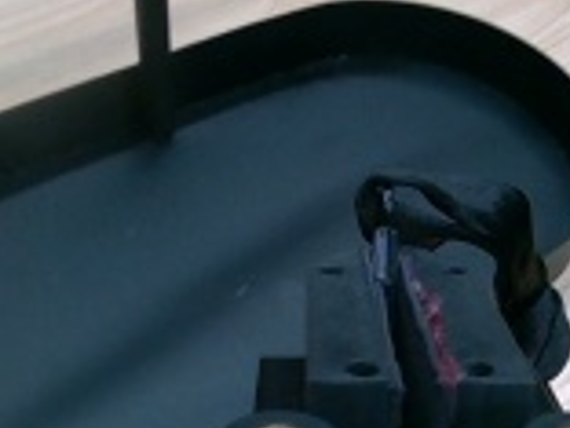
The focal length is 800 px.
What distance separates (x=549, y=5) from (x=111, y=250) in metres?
0.271

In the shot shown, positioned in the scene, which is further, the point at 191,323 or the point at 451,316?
the point at 191,323

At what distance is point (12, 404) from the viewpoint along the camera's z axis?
0.241 m

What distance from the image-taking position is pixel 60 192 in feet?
0.991

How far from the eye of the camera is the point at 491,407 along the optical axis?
0.250 ft

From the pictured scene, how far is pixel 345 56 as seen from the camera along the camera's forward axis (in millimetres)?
367

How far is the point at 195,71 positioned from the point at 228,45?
1.7cm

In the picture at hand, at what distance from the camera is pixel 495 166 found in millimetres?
329

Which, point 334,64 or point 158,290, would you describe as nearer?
point 158,290

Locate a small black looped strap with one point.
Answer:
(469, 224)

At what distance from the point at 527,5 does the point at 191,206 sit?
0.226m

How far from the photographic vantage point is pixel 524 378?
77mm

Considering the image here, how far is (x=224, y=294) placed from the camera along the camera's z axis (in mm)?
274

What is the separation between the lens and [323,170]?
12.61 inches

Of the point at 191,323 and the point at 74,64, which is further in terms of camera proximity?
the point at 74,64

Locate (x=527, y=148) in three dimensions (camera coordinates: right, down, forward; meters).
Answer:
(0.104, -0.028, 0.339)

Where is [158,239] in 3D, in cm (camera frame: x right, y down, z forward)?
(-4.5, 1.0, 28.9)
